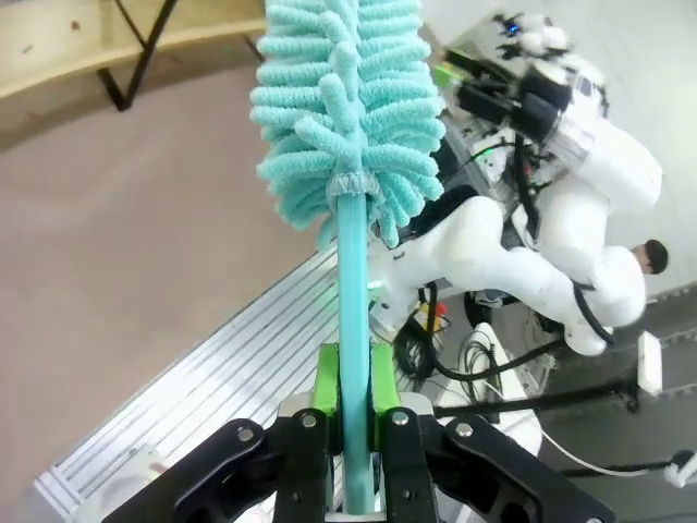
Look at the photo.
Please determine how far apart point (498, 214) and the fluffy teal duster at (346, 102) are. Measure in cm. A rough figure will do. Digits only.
81
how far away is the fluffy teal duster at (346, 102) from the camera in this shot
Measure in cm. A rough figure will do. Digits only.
12
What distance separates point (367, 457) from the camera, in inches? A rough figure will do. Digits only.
5
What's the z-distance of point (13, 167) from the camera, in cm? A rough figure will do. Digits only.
45
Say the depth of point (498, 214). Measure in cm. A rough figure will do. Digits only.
85
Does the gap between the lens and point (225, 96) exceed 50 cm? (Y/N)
Y.
